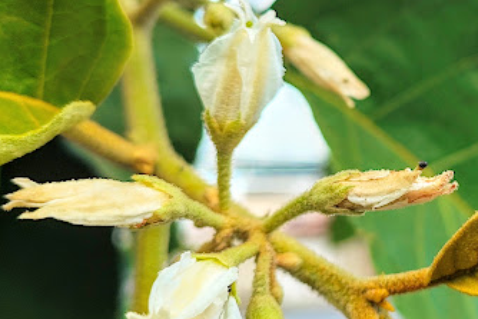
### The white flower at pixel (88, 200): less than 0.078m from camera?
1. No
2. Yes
1. No

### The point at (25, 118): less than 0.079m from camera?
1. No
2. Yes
1. No

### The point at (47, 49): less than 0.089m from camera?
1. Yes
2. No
2. No

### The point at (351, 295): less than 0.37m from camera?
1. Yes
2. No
1. Yes

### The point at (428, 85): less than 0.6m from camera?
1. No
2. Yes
2. Yes

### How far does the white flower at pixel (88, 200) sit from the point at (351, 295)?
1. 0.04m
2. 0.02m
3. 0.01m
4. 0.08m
1. 0.04m

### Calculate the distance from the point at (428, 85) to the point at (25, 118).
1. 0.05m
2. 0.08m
2. 0.08m

